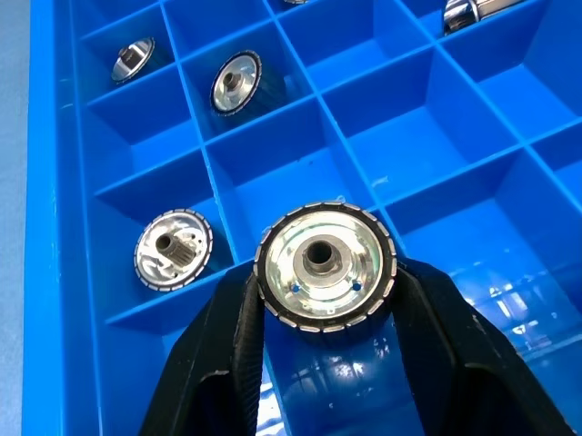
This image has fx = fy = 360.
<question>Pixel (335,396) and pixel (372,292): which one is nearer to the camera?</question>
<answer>Pixel (372,292).</answer>
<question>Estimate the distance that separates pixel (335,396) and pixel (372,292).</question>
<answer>1.8 in.</answer>
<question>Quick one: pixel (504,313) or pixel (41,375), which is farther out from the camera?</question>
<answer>Pixel (504,313).</answer>
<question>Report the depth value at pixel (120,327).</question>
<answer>4.9 in.</answer>
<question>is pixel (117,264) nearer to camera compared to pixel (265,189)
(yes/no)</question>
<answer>Yes.</answer>
